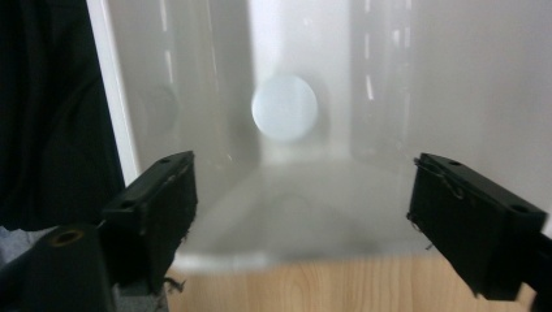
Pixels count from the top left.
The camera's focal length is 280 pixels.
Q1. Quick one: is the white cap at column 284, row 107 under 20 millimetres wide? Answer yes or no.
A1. No

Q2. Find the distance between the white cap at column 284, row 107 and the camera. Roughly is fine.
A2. About 23 centimetres from the camera.

